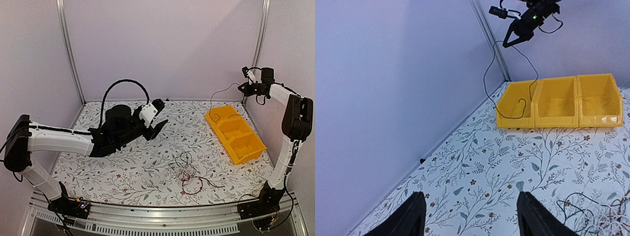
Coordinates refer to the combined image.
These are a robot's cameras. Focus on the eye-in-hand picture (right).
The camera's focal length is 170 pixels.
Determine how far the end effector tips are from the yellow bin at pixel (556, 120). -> 0.38 metres
